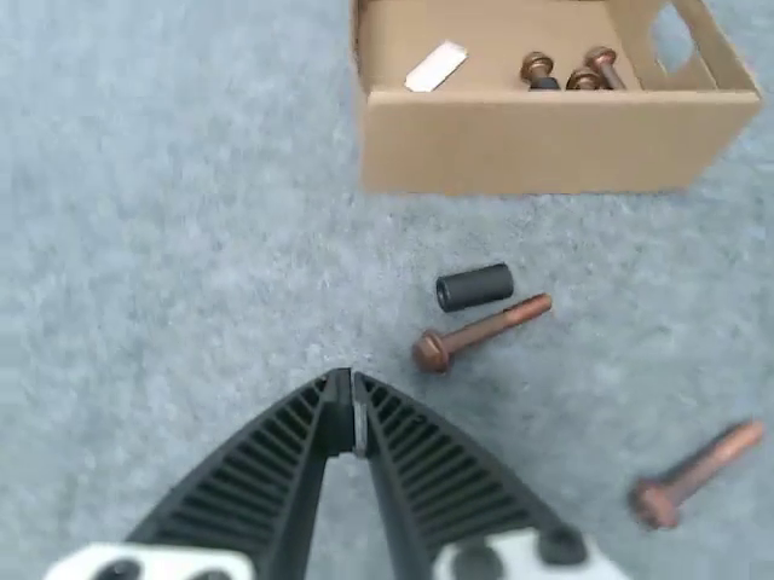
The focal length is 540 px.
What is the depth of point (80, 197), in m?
0.288
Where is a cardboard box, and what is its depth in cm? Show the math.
Location: (543, 144)
Edges: (360, 97), (760, 97)
Span in the image = 760 - 360 = 400 px
Real span ≈ 18.7 cm
Depth = focal length × real span / span in the image = 540 × 18.7 / 400 = 25.2 cm
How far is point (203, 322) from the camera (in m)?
0.257
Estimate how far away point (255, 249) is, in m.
0.279
